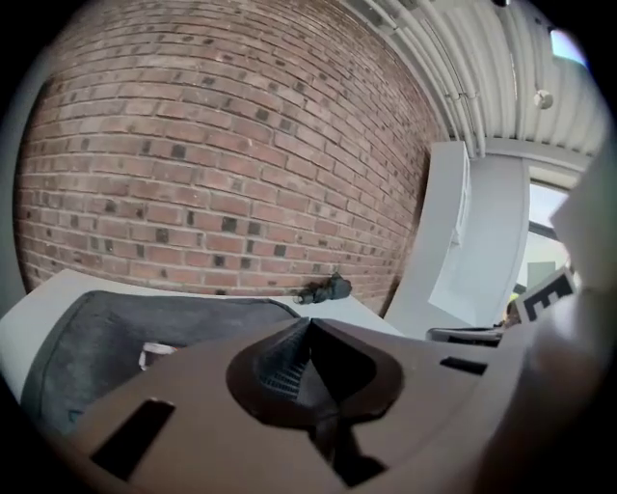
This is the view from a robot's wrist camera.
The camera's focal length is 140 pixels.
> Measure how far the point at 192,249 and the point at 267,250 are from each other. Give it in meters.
approximately 0.236 m
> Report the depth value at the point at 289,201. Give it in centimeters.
approximately 47.3 cm
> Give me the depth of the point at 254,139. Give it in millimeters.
approximately 359 mm
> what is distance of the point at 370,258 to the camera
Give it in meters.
approximately 0.788 m
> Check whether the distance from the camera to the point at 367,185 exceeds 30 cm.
yes
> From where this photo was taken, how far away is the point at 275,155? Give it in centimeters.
approximately 40.5 cm
